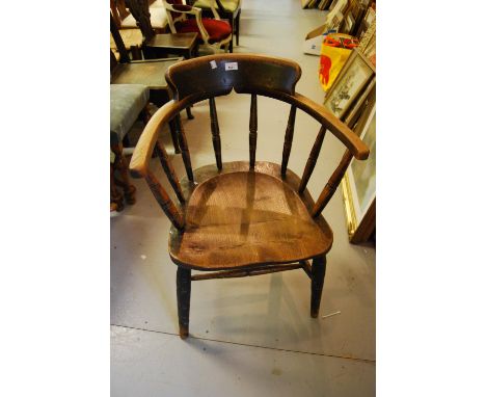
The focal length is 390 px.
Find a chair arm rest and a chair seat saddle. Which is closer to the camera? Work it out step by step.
Chair arm rest: at (152, 137), depth ≈ 92.5 cm
Chair seat saddle: at (247, 222), depth ≈ 109.0 cm
Compare the depths: 92.5 < 109.0
Closer to the camera: chair arm rest
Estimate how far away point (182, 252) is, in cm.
99.9
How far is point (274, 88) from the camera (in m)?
1.123
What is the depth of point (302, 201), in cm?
115.0
